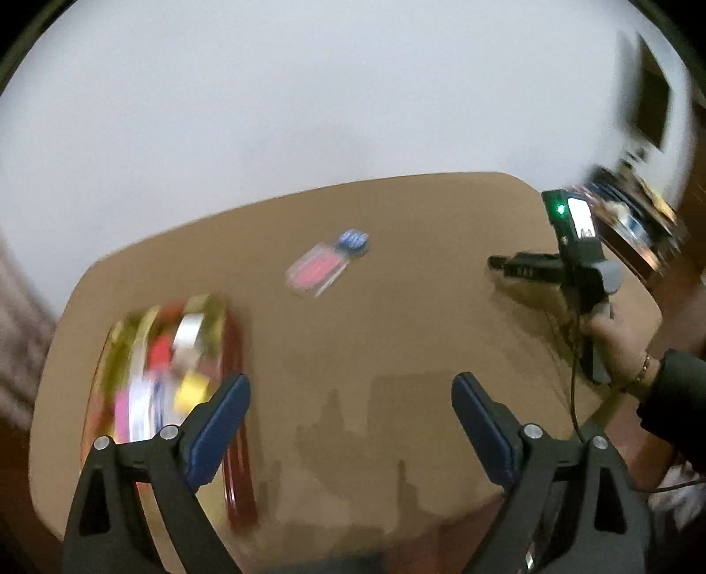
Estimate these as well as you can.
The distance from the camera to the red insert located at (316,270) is 33.2 cm.
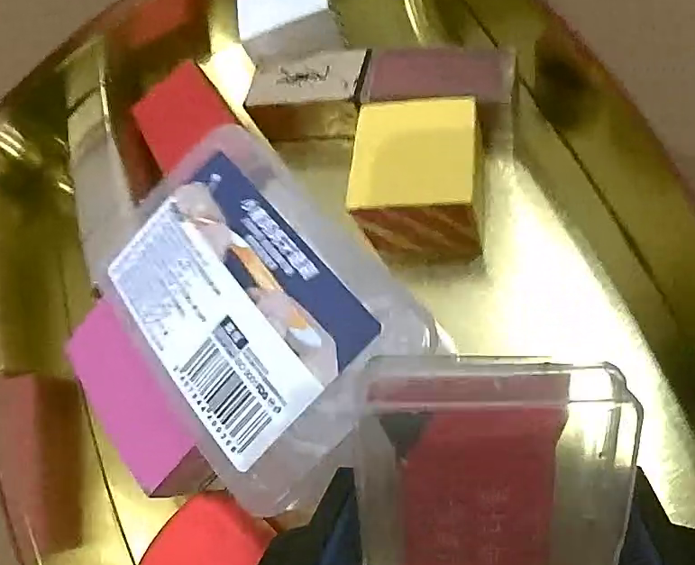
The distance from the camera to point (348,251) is 12.4 cm.
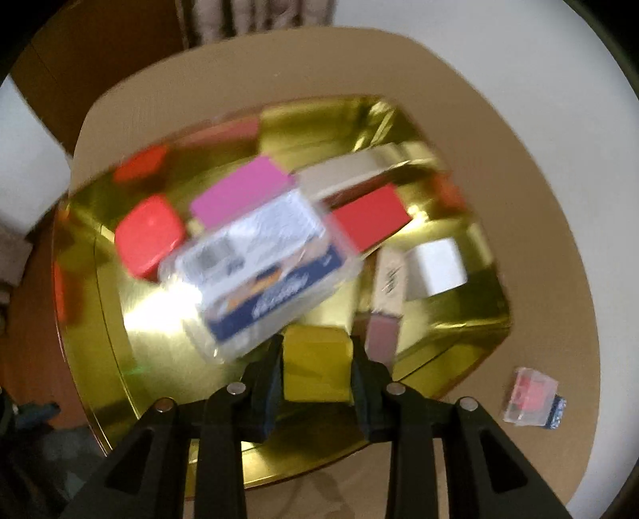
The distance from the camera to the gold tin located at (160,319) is 12.9 cm.
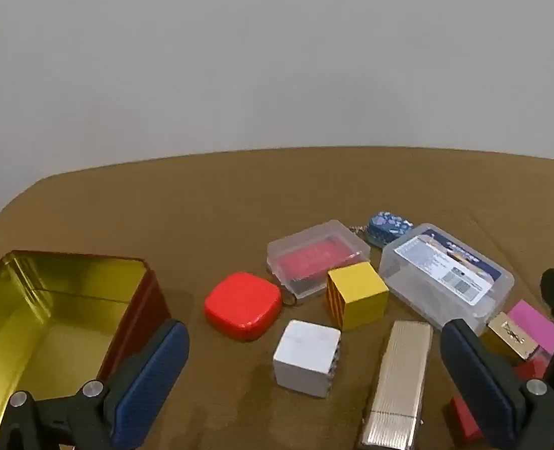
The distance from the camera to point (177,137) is 45.2 cm.
